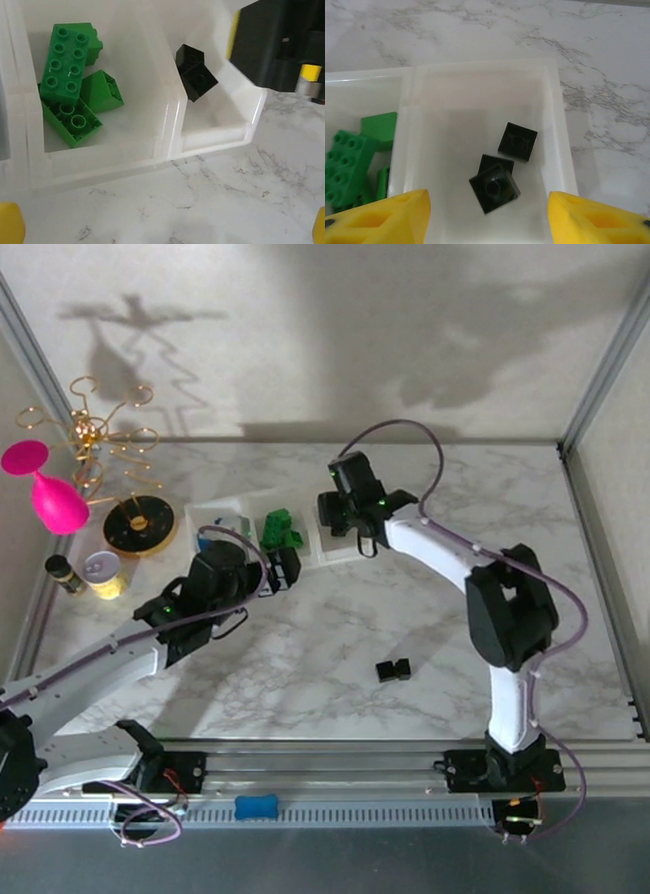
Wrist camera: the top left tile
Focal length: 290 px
**Question:** Which sits further from the lens, pixel column 192, row 142 or the tray near column 100, row 173?
**Answer:** pixel column 192, row 142

**Question:** Which has the lower depth value, pixel column 274, row 205 or pixel column 19, row 30?
**Answer:** pixel column 19, row 30

**Question:** Please estimate how far pixel column 274, row 205 lies from the tray near column 100, row 173. Roughly is fine.
**Answer:** about 231 millimeters

**Question:** Along the viewing direction, how far away is pixel column 284, row 53? Roughly is fine.
**Answer:** about 181 millimeters

**Question:** Under 100 millimeters from the camera, pixel column 72, row 141? Reply YES or NO.
**Answer:** NO

